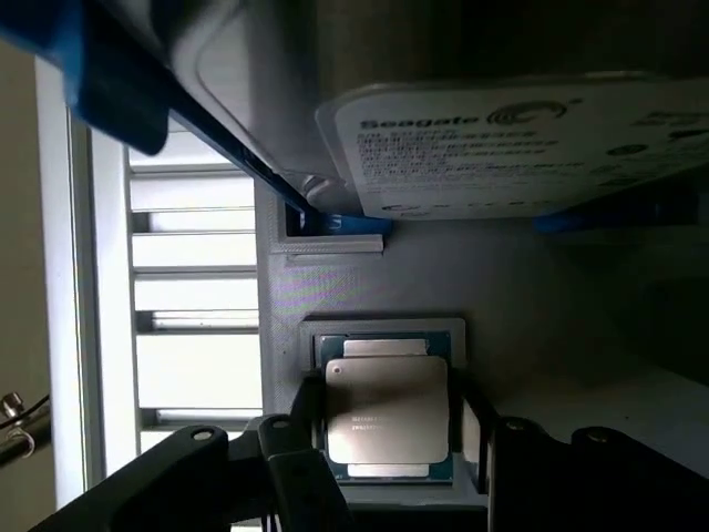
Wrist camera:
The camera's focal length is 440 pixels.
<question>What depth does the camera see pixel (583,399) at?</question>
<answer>Its depth is about 15.8 cm.</answer>
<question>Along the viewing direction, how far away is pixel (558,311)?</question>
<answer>Its depth is about 15.7 cm.</answer>
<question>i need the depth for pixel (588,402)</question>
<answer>It's 15.8 cm away.</answer>
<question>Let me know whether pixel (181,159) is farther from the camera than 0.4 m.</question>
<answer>no</answer>
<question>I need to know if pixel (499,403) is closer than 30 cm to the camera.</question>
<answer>yes</answer>
